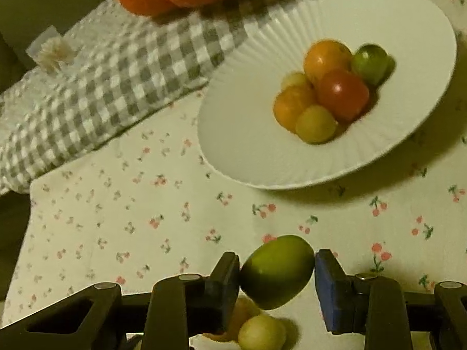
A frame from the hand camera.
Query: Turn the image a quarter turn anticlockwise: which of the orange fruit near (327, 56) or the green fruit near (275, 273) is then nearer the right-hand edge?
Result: The green fruit.
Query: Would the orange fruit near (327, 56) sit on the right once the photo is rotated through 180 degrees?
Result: No.
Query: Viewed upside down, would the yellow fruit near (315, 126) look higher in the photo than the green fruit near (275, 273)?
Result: No.
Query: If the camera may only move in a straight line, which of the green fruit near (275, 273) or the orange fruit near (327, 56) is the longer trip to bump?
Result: The orange fruit.
